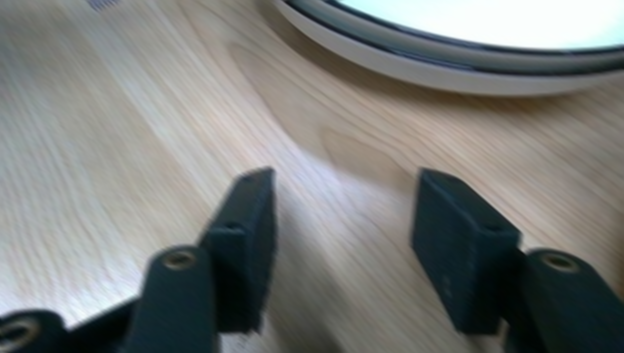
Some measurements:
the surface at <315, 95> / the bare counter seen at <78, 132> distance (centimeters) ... 8.7
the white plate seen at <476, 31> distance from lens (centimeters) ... 14.1
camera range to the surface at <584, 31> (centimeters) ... 13.3
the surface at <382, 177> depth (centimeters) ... 12.1
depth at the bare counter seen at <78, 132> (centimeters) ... 13.1
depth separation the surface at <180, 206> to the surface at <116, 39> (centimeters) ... 4.1
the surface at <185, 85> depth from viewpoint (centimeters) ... 14.3
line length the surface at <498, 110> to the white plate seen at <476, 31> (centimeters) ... 3.2
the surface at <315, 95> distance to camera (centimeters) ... 14.0
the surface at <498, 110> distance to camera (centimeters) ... 13.7
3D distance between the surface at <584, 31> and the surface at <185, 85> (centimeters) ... 14.9
